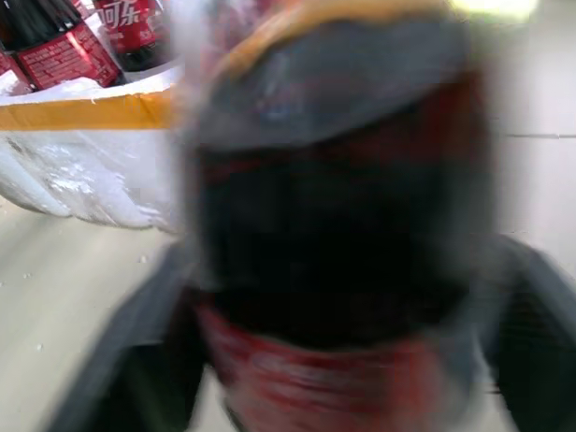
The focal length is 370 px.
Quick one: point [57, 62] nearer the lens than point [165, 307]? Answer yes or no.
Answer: No
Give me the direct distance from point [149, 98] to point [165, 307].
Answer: 114mm
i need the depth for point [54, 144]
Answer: 198mm
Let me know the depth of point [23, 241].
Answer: 277mm
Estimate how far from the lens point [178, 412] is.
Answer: 65mm
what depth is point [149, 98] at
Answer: 150mm
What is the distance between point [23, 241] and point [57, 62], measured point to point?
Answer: 149mm
